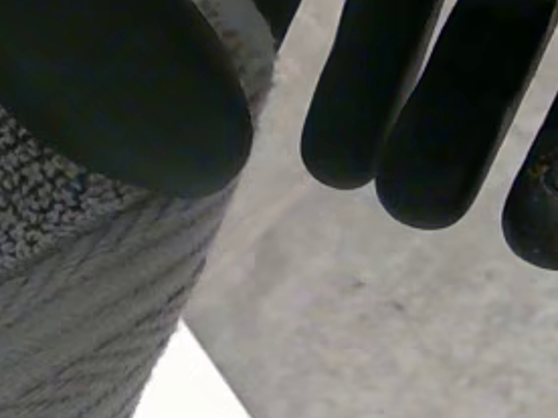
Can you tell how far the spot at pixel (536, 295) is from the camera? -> 0.609 m
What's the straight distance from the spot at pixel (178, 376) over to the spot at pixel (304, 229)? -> 0.165 m
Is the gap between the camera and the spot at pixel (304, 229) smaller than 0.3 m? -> no
